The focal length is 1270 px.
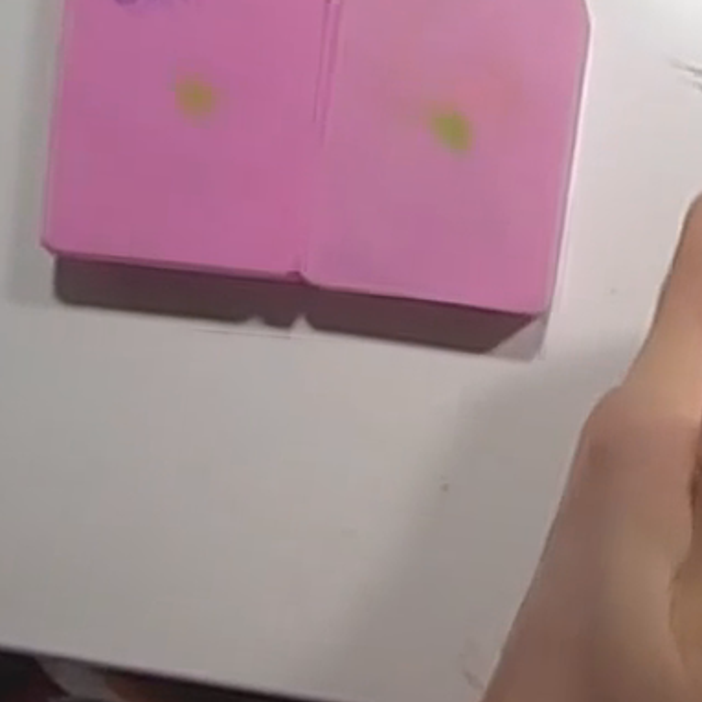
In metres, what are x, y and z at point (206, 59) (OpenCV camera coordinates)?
(-0.030, -0.062, 0.277)

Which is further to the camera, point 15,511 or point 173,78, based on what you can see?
point 15,511

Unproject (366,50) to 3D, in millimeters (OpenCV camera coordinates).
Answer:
(4, -63, 268)

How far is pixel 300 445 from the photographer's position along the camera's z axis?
291mm

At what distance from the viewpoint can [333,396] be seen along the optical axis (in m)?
0.288

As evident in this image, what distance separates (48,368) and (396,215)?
3.67 inches

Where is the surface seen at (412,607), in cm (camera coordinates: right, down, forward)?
(1.4, 5.7, 28.0)

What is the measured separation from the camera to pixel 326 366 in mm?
288

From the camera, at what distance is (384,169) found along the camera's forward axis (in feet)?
0.881

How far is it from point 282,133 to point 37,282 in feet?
0.236

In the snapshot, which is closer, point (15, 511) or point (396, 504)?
point (396, 504)

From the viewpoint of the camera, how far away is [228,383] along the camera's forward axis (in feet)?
0.970

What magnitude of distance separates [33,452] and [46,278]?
0.041 m

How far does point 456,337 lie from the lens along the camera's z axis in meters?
0.278

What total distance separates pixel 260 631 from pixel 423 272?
3.54 inches

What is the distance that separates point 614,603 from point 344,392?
11.0 cm

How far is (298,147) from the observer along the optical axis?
0.898 ft

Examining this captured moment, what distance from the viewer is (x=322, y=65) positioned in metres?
0.272

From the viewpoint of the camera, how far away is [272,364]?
0.292m
